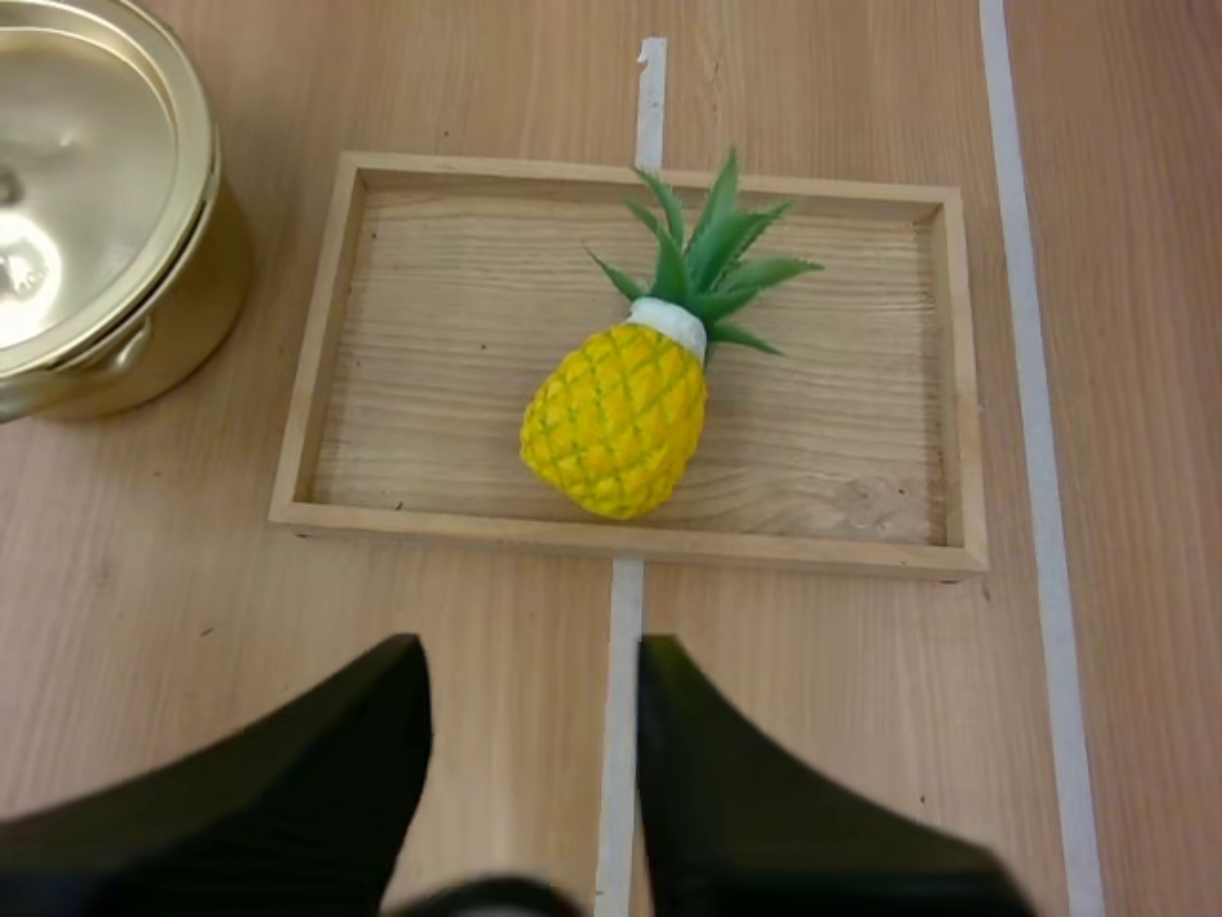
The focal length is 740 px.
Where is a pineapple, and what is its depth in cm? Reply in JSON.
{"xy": [613, 425], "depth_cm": 23.4}
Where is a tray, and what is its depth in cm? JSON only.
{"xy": [837, 459], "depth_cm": 29.0}
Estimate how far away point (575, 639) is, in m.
0.281
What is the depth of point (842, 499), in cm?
28.5
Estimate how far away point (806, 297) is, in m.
0.308
